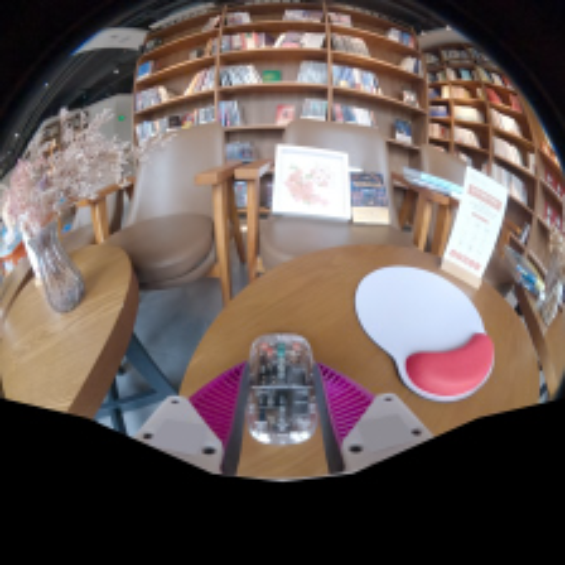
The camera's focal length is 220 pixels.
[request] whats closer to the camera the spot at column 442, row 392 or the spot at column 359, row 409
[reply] spot at column 359, row 409
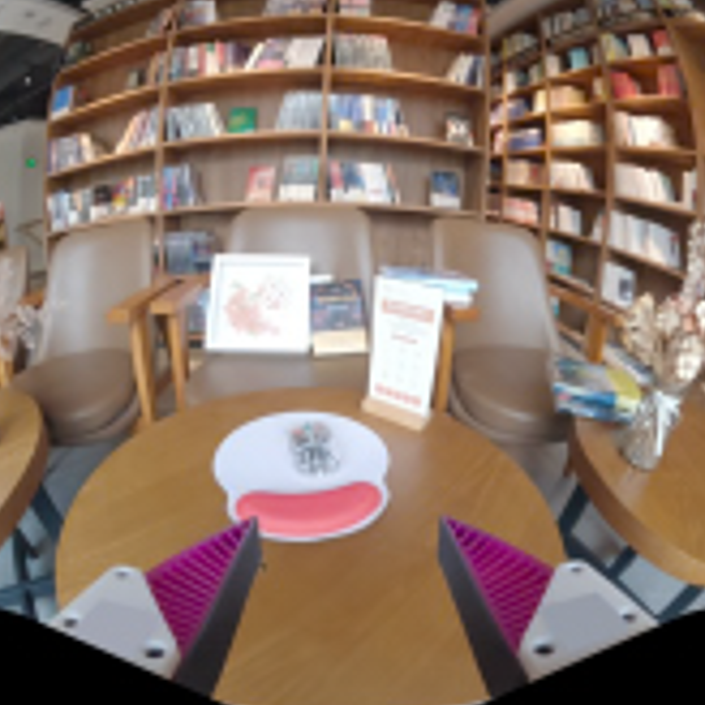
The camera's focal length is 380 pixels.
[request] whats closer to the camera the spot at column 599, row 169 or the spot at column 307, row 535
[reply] spot at column 307, row 535
